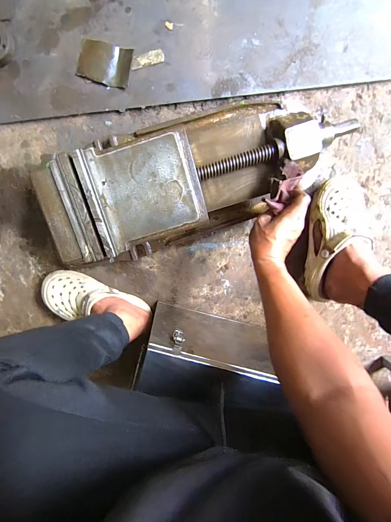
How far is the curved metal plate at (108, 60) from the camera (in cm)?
54.1
